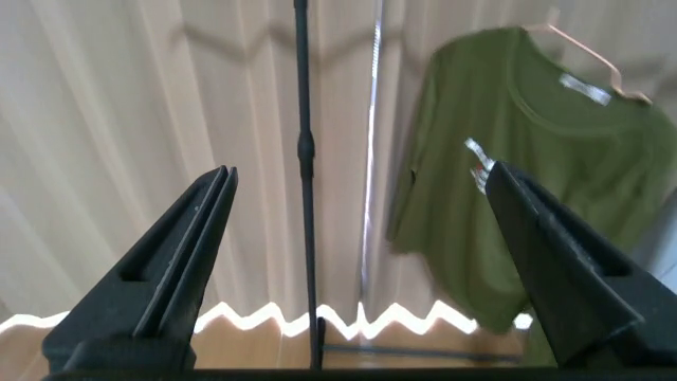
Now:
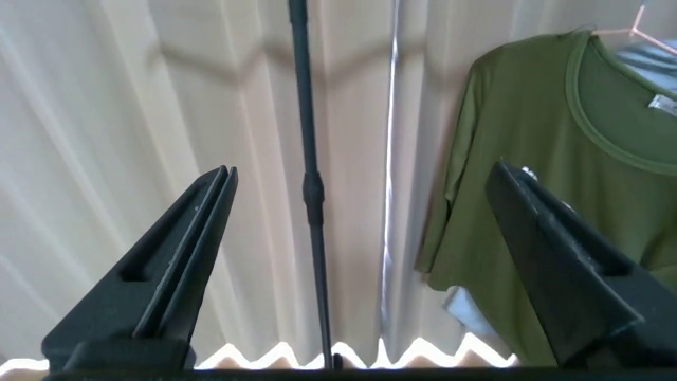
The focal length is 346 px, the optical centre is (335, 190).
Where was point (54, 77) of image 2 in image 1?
[90, 49]
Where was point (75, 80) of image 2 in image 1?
[107, 52]
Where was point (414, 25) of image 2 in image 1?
[394, 16]
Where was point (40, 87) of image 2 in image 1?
[77, 56]
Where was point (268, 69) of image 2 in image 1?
[272, 50]
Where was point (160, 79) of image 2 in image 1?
[180, 54]
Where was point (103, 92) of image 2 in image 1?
[130, 63]
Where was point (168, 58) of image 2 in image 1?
[189, 36]
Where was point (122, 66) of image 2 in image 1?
[149, 41]
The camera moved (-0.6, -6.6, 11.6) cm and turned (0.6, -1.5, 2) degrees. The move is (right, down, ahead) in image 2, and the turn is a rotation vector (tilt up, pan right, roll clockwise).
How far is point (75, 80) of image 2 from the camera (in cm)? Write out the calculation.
Same point in image 1: (107, 52)
Lens distortion: small
With the camera's turn undone = (107, 52) rotated by (-0.6, 1.5, -2) degrees = (116, 66)
Shift in x = 116 - 75 = 41 px
Pixels from centre = 116 - 335 = -219 px
Depth = (focal length * move right - pixels from centre * move ahead) / shift = (346 * (-0.6) - (-219) * 11.6) / 41 = (-207.6 - (-2540.4)) / 41 = 2332.8 / 41 = 56.9 cm
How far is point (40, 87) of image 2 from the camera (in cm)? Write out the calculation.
Same point in image 1: (77, 56)
Lens distortion: small
With the camera's turn undone = (77, 56) rotated by (-0.6, 1.5, -2) degrees = (87, 71)
Shift in x = 87 - 40 = 47 px
Pixels from centre = 87 - 335 = -248 px
Depth = (focal length * move right - pixels from centre * move ahead) / shift = (346 * (-0.6) - (-248) * 11.6) / 47 = (-207.6 - (-2876.8)) / 47 = 2669.2 / 47 = 56.8 cm
